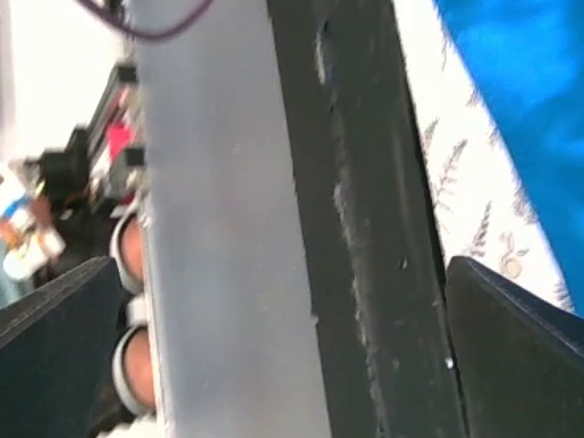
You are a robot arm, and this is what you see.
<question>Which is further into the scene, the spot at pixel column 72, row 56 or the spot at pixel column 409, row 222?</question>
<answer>Looks like the spot at pixel column 72, row 56.</answer>
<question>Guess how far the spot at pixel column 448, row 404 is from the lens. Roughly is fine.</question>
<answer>I'd estimate 282 mm.</answer>
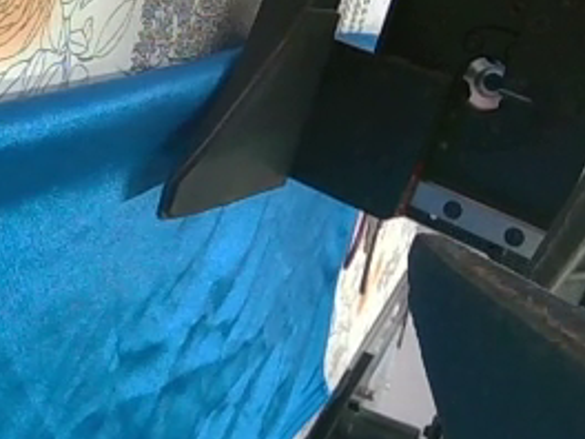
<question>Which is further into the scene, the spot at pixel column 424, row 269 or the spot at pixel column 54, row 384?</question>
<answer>Looks like the spot at pixel column 54, row 384.</answer>
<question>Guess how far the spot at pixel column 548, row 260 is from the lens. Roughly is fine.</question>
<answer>I'd estimate 209 mm.</answer>
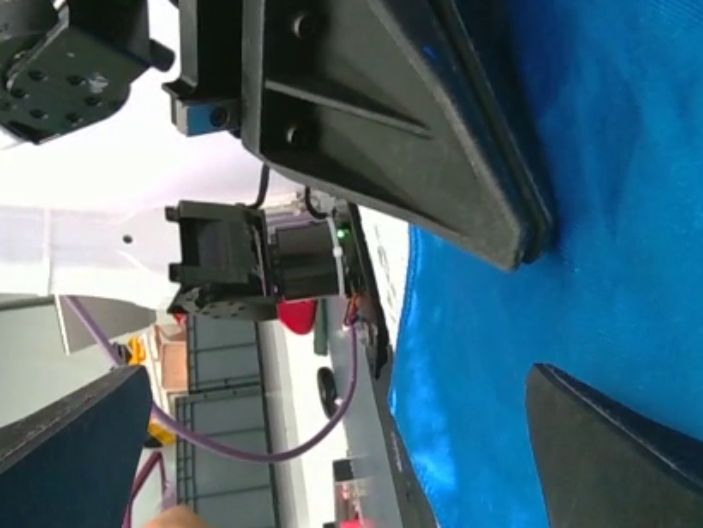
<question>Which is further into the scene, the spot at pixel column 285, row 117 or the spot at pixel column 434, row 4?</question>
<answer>Looks like the spot at pixel column 285, row 117.</answer>
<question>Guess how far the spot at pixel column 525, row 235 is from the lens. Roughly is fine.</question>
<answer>I'd estimate 152 mm.</answer>
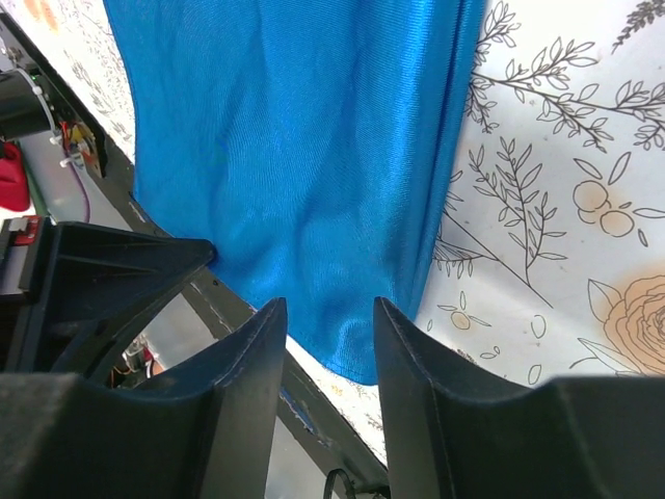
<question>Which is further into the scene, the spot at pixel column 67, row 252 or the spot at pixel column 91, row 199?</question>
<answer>Looks like the spot at pixel column 91, row 199.</answer>
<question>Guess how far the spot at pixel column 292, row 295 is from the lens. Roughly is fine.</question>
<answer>I'd estimate 219 mm.</answer>
